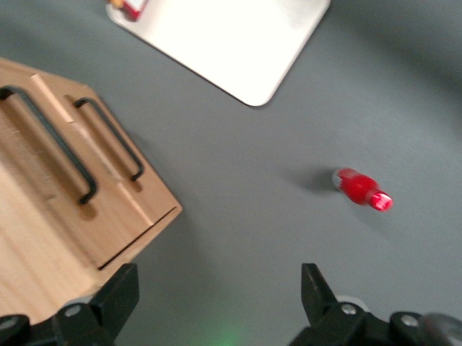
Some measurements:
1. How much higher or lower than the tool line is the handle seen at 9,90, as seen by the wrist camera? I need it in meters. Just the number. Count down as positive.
-0.129
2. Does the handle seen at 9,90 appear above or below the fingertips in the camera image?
above
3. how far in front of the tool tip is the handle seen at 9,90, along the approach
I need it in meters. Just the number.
0.192
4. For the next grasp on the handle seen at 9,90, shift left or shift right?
left
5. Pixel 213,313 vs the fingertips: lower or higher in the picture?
lower
